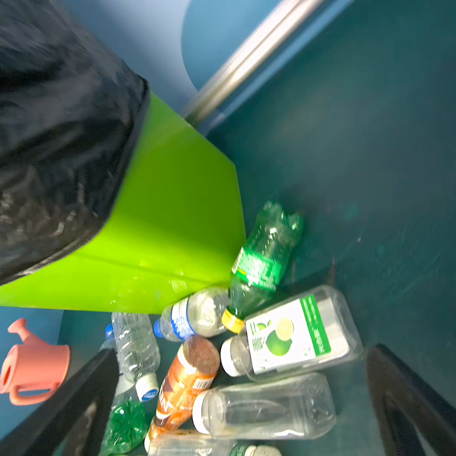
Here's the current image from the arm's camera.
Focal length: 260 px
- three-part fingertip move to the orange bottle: Left by 1.9 inches, down by 8.7 inches and forward by 5.6 inches.
